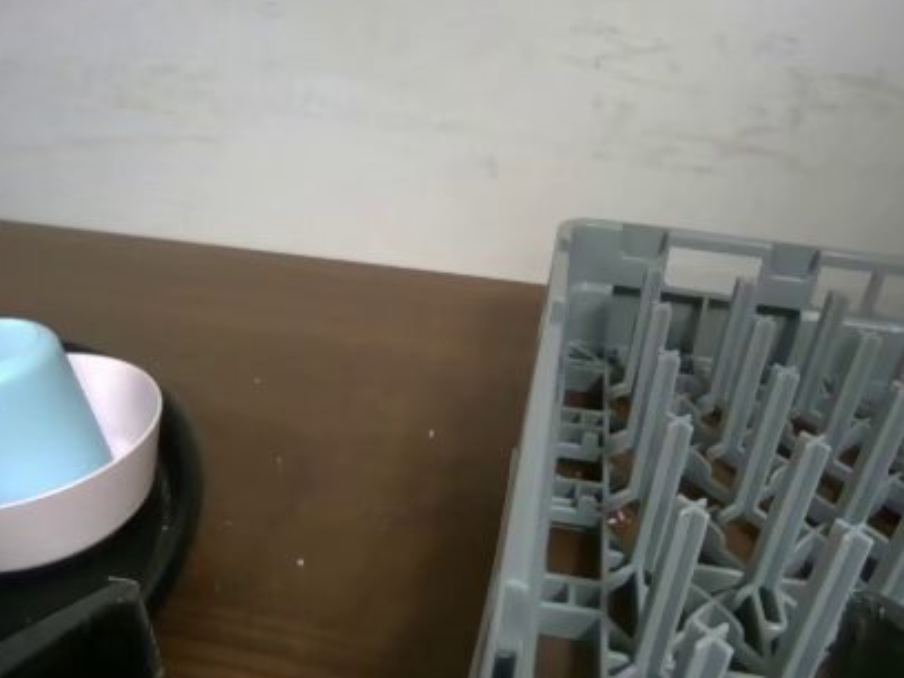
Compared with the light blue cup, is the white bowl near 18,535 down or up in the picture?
down

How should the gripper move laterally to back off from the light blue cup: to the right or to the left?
right

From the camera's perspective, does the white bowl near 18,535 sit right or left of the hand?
left

